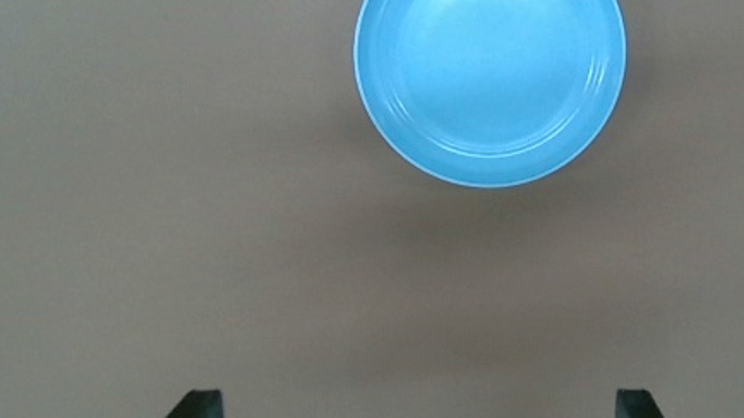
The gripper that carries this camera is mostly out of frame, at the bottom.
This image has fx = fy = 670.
[request] What's the left-right and up-down distance between where the gripper is pointing and the blue plate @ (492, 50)?
[reply] right by 3.2 cm, up by 10.9 cm
[request] Distance from the jaw tips to the blue plate along the approach axis?
[reply] 34.7 cm
